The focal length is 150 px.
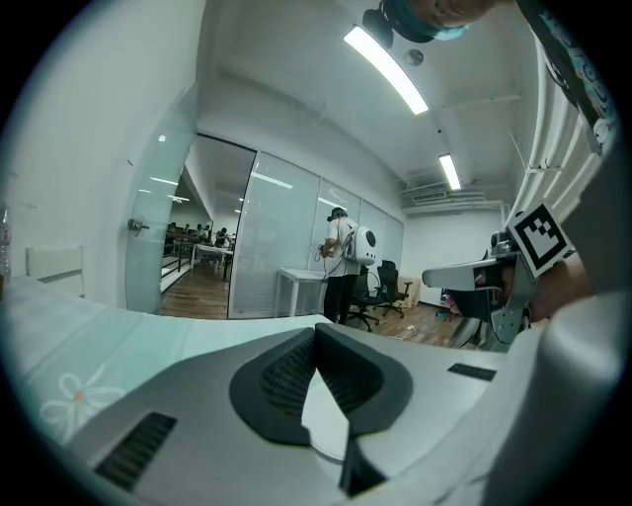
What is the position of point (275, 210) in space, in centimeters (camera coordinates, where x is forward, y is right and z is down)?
(189.6, -51.1, -52.9)

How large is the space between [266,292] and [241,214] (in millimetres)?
1026

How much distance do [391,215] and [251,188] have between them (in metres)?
3.37

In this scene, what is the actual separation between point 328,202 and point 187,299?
2.64 meters

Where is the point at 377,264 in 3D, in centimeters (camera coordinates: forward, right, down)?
(329.5, 147.5, 30.6)

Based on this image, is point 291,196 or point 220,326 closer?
point 220,326

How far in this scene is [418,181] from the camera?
3.22 m

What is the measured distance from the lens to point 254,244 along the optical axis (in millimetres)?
1776

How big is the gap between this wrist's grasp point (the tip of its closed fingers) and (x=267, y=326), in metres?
0.36

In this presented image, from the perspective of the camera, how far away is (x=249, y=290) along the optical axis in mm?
1762

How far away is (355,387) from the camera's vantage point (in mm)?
61

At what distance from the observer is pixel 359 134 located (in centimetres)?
224.5

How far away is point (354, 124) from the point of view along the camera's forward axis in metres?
2.02

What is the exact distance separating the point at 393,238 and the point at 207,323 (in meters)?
4.17

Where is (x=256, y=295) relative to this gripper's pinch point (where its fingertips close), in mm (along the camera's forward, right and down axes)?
(1702, -750, 524)

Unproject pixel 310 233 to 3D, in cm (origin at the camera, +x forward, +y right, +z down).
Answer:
(222.2, -5.1, -26.2)

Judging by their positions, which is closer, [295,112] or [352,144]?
[295,112]

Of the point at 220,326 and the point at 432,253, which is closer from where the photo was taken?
the point at 220,326

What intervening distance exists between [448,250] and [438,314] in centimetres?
177.5

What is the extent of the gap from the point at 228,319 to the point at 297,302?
0.98 m

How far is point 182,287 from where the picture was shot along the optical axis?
2.06m

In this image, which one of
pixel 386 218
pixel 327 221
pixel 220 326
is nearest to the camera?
pixel 220 326

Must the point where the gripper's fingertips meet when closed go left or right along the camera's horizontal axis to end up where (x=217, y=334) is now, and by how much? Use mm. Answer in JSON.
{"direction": "left", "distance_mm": 238}

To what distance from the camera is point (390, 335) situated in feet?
6.00

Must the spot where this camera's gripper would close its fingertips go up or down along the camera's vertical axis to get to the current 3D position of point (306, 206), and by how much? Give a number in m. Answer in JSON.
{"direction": "up", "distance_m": 0.723}

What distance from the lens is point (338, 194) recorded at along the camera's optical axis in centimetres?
249.0

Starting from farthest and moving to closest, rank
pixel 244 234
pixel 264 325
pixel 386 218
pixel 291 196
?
pixel 386 218, pixel 291 196, pixel 244 234, pixel 264 325
